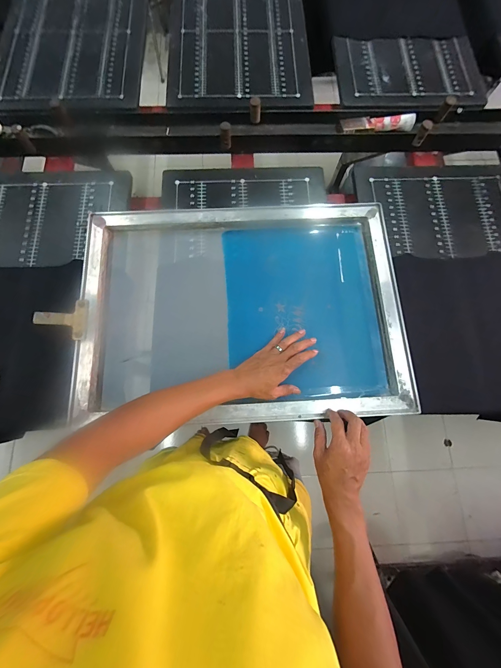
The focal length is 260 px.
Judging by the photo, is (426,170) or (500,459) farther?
(500,459)

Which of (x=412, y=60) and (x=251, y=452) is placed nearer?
(x=251, y=452)

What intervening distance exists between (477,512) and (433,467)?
8.01 inches

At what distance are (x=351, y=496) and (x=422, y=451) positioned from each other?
1.165 meters

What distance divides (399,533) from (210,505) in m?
1.205

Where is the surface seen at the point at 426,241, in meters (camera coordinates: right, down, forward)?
(0.414, -0.217, 0.620)

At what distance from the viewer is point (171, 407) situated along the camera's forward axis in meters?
0.398

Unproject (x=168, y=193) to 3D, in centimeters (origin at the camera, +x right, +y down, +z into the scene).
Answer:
(-19.7, -33.8, 63.4)

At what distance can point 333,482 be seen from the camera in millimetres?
410

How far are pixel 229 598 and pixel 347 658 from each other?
24.5 cm

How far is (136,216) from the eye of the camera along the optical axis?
1.925 ft

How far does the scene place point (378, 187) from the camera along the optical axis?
2.127 feet

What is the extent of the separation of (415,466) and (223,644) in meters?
1.459

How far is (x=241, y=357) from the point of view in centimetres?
54.7

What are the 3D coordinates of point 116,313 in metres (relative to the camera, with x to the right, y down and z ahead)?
(-0.287, -0.044, 0.563)

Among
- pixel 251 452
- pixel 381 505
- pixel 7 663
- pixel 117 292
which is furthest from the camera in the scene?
pixel 381 505

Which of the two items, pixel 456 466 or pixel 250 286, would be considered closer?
pixel 250 286

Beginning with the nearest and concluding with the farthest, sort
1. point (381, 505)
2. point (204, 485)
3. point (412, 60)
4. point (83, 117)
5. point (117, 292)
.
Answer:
point (204, 485) < point (117, 292) < point (83, 117) < point (412, 60) < point (381, 505)

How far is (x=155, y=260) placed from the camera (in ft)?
1.963

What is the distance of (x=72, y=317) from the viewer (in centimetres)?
53.0

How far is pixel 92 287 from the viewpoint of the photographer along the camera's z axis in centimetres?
55.8

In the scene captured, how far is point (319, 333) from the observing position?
56.5 cm

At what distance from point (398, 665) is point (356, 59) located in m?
1.231
